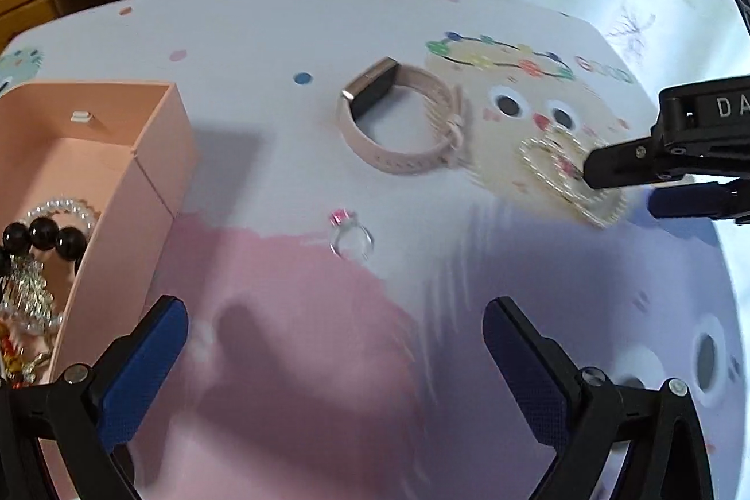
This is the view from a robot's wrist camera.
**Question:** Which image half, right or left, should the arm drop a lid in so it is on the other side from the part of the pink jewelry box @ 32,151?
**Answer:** right

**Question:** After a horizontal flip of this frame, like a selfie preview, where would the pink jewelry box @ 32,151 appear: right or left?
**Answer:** right

